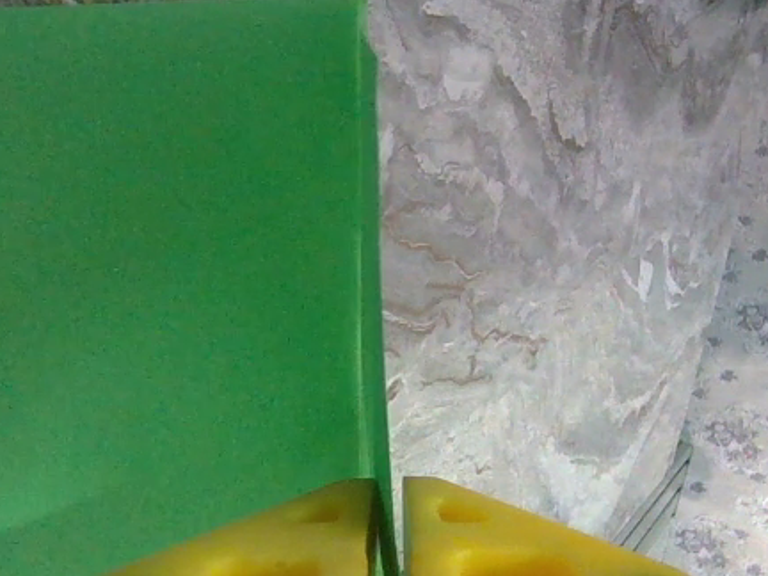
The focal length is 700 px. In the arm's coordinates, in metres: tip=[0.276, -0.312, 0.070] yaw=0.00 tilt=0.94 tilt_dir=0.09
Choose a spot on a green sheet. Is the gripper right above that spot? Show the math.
Green sheet: pixel (102, 212)
Where the gripper would land: (183, 408)
Gap right in the picture ≈ -0.007 m
Gap up in the picture ≈ 0.035 m
Picture right, in the arm's axes = (cos(yaw), sin(yaw)) = (cos(0.00), sin(0.00)) = (1.000, 0.000)
Picture up, in the arm's axes = (-sin(yaw), cos(yaw)) = (0.000, 1.000)
Move = gap right · picture right + gap up · picture up = -0.007 · (1.000, 0.000) + 0.035 · (0.000, 1.000) = (-0.007, 0.035) m
Goal = tip + move = (0.276, -0.312) + (-0.007, 0.035) = (0.269, -0.277) m
Distance to move = √((-0.007)² + 0.035²) = 0.036 m
Lined up (within 0.02 m)? 0.036 ≥ 0.02, so no
